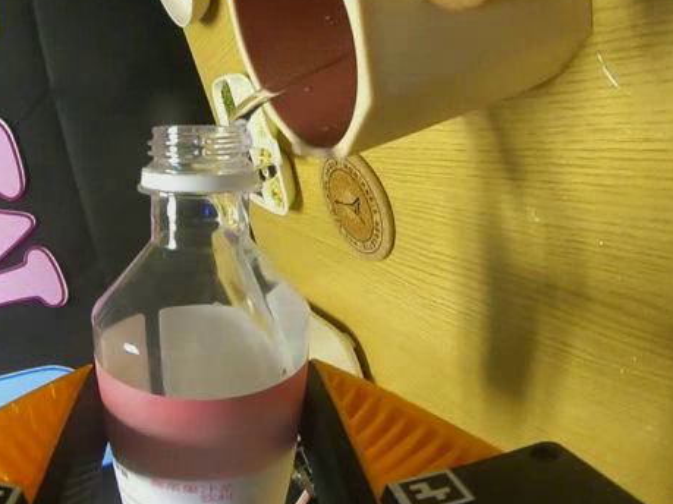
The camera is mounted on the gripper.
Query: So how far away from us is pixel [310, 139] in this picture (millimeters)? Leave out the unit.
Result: 142
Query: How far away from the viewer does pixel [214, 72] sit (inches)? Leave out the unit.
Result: 21.4
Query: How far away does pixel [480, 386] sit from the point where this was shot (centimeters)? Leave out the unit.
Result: 32.1
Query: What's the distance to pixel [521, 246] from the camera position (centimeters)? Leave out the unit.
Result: 24.1
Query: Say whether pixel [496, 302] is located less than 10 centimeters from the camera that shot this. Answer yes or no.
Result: No
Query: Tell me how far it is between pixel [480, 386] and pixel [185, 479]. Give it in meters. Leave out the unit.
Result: 0.250
